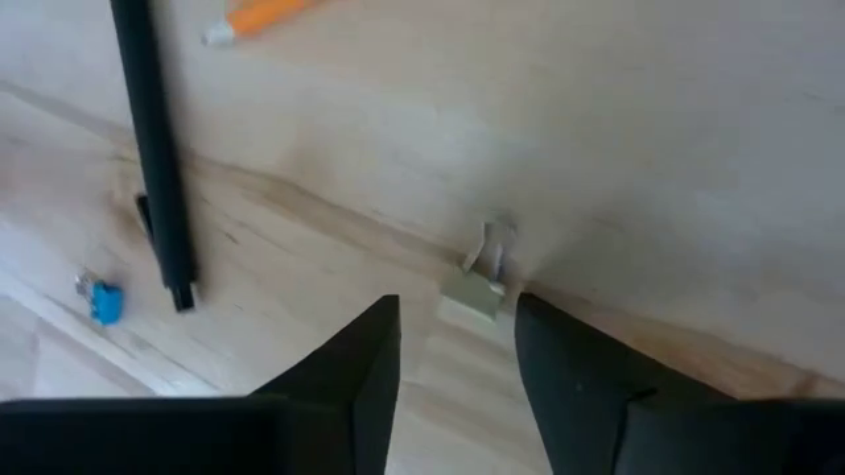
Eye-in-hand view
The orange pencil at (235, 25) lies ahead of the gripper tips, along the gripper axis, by 4.7 cm.
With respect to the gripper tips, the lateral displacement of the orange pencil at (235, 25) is 6.8 cm left.
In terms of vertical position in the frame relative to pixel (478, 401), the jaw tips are further up.
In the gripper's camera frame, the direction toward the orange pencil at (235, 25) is up.
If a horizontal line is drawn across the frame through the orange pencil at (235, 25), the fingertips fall below it.
